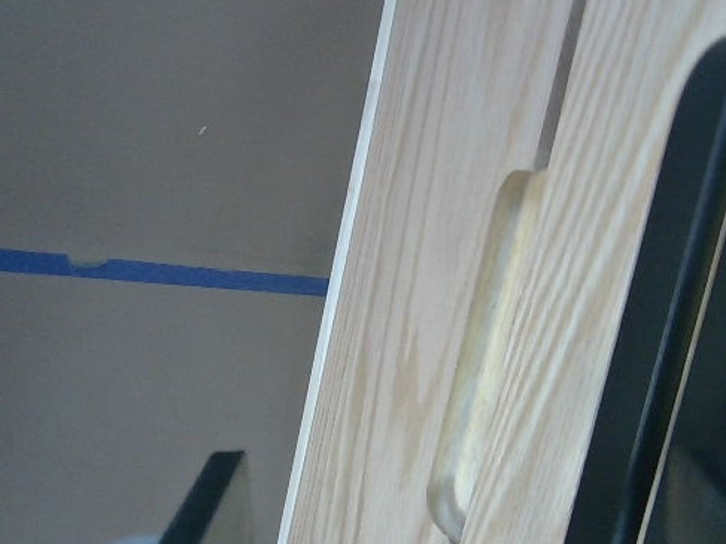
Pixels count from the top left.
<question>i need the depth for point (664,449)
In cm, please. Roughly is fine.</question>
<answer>13cm.</answer>
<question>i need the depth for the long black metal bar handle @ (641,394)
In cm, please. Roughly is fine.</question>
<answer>12cm.</answer>
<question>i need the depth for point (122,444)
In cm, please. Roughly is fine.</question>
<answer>35cm.</answer>
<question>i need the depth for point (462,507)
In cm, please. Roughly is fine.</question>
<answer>23cm.</answer>
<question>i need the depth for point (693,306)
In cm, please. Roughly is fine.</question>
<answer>12cm.</answer>
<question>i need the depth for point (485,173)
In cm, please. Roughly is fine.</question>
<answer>24cm.</answer>
